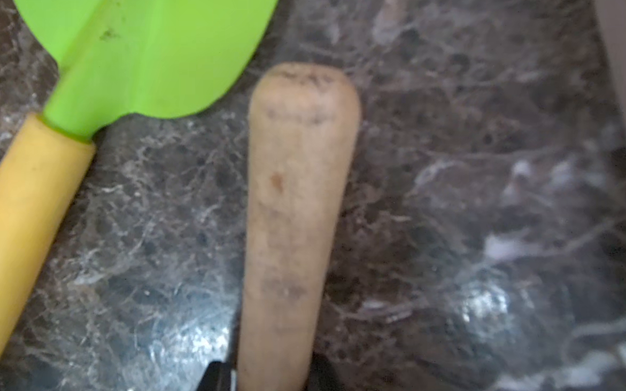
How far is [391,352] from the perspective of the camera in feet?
0.322

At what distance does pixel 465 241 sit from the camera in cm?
9.1

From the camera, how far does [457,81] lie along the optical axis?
0.276 feet

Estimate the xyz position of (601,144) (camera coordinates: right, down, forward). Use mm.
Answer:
(60, -10, 85)

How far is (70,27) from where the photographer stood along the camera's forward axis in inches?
3.23

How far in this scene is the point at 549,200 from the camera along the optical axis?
0.088 m

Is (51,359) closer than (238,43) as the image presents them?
No

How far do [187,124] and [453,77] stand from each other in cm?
6.4

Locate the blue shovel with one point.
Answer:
[294, 217]

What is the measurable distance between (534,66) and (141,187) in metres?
0.097

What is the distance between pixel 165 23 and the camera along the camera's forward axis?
0.264 feet

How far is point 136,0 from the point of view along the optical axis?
0.259ft

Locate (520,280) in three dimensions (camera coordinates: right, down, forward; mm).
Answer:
(47, 18, 92)

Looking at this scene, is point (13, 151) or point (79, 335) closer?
point (13, 151)

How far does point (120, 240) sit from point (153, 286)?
1.6 cm

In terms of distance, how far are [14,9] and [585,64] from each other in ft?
0.458

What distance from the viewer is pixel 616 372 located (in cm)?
9.5
